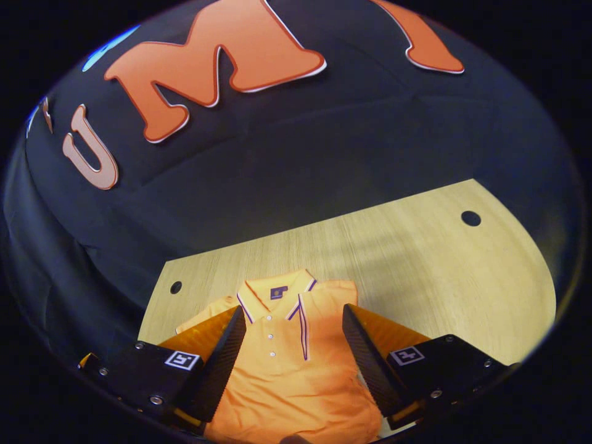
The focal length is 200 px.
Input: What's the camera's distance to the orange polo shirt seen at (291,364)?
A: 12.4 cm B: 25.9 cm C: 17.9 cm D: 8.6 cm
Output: B
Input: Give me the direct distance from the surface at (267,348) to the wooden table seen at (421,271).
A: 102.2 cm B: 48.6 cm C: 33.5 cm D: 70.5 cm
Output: C
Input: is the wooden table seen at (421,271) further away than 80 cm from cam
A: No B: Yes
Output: A
